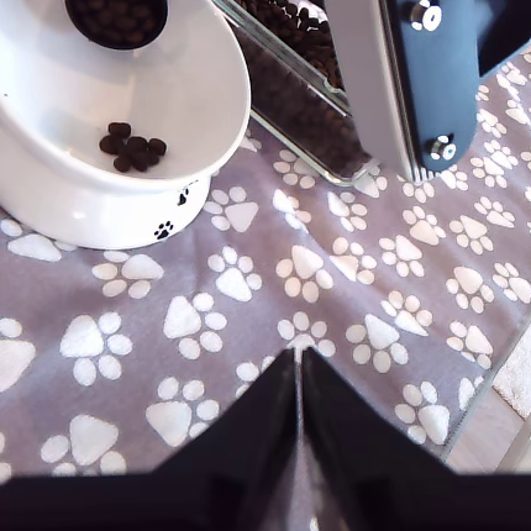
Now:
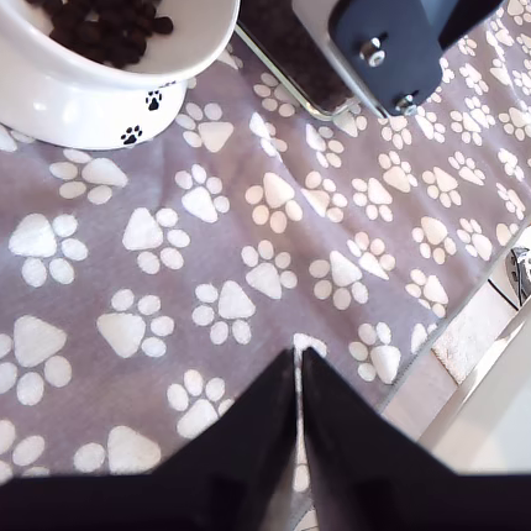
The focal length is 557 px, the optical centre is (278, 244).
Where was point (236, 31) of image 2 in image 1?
[252, 116]
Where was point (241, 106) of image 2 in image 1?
[263, 185]
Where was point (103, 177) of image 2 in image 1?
[140, 272]
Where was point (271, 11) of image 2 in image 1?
[281, 95]
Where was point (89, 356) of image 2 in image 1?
[141, 448]
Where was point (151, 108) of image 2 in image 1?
[179, 203]
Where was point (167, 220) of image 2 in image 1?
[203, 304]
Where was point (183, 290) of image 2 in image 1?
[224, 372]
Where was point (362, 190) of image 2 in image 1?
[390, 249]
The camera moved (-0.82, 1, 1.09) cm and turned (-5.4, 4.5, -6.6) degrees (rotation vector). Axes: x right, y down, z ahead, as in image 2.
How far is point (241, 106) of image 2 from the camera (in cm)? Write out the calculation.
Match in image 1: (263, 185)
Lens distortion: small
Corrected for the turn = (263, 185) rotated by (5.4, -4.5, 6.6) degrees = (229, 127)
Shift in y = 127 - 106 = 21 px
Pixels from centre = 127 - 244 = -117 px
Depth = (focal length * move down - pixels from centre * move ahead) / shift = (557 * 1 - (-117) * 1.09) / 21 = (557 - (-127.53)) / 21 = 684.53 / 21 = 32.6 cm
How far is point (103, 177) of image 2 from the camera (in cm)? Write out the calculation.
Match in image 1: (140, 272)
Lens distortion: small
Corrected for the turn = (140, 272) rotated by (5.4, -4.5, 6.6) degrees = (93, 201)
Shift in y = 201 - 177 = 24 px
Pixels from centre = 201 - 244 = -43 px
Depth = (focal length * move down - pixels from centre * move ahead) / shift = (557 * 1 - (-43) * 1.09) / 24 = (557 - (-46.87)) / 24 = 603.87 / 24 = 25.2 cm
